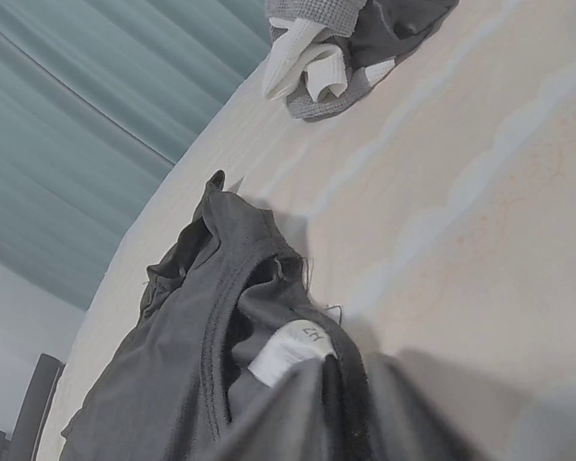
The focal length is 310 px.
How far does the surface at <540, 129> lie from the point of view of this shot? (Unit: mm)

85

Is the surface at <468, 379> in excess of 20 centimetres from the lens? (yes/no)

No

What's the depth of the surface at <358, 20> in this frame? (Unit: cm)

18.2

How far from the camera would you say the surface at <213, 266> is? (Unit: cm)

24.0

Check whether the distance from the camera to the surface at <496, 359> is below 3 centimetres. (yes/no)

No

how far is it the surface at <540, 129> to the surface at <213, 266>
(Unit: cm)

22.3

